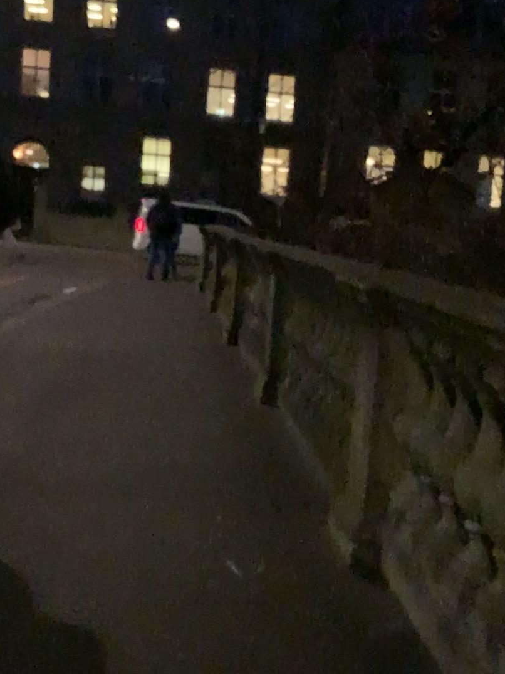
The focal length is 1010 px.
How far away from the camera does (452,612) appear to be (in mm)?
2954

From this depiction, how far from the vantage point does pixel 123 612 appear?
125 inches

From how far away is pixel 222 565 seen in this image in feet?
12.0

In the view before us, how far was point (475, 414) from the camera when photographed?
316cm

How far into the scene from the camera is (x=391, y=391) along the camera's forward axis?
386 centimetres

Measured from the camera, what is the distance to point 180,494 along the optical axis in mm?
4516

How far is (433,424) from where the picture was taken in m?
3.43

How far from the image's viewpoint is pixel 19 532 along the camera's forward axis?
12.8 ft

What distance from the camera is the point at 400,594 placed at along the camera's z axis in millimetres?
3245
